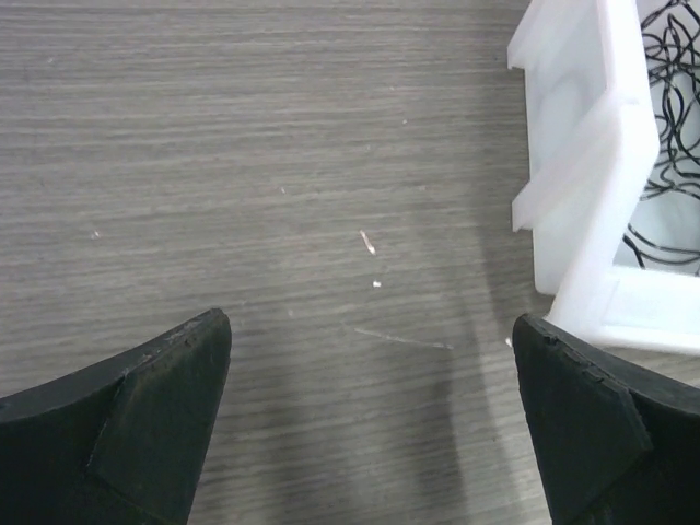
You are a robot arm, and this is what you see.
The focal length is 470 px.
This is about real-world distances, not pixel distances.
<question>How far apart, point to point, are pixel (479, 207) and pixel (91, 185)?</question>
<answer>~6.1 inches.</answer>
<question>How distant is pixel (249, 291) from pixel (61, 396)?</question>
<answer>~3.7 inches.</answer>
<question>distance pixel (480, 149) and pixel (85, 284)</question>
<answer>~6.7 inches.</answer>
